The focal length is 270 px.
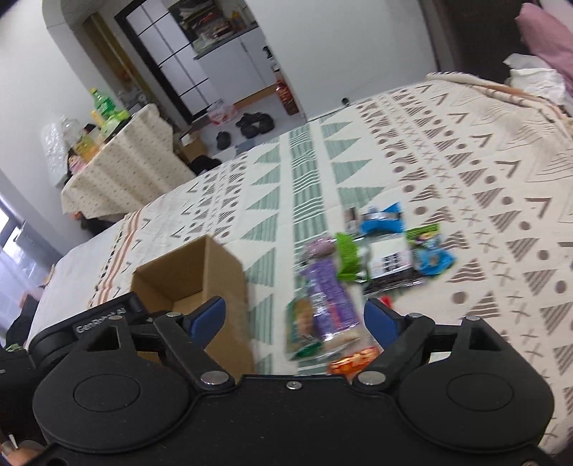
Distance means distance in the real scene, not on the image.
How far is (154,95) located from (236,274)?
3.364m

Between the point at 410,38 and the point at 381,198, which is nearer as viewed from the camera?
the point at 381,198

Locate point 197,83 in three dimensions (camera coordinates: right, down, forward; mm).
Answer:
(-1164, -1838, 2707)

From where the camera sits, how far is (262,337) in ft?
1.009

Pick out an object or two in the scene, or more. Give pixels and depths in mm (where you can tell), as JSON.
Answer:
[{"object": "bed cover", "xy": [483, 179], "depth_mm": 299}, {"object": "green-edged biscuit packet", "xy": [300, 328], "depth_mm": 252}, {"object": "white-and-black packet", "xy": [388, 260], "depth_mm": 273}, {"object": "cardboard box", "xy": [200, 266]}, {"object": "long purple snack bar", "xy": [332, 296], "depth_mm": 276}, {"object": "orange packet", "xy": [353, 360], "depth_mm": 226}]

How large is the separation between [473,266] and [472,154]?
19.9 centimetres

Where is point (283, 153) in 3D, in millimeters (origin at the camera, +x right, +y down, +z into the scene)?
(-24, -183, 584)

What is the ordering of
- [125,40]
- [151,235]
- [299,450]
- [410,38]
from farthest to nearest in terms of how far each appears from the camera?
[125,40] > [410,38] > [151,235] > [299,450]

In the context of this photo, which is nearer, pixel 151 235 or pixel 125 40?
pixel 151 235

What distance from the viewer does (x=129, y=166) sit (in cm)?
84.2

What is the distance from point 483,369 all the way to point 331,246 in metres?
0.277

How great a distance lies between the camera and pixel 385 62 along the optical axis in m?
1.246

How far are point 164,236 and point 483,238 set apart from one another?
0.642 metres

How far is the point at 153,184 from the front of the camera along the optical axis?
929 millimetres

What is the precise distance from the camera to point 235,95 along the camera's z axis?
8.044 feet

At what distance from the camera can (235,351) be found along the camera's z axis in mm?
252

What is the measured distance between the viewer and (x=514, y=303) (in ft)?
0.636

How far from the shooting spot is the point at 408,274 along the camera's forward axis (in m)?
0.255
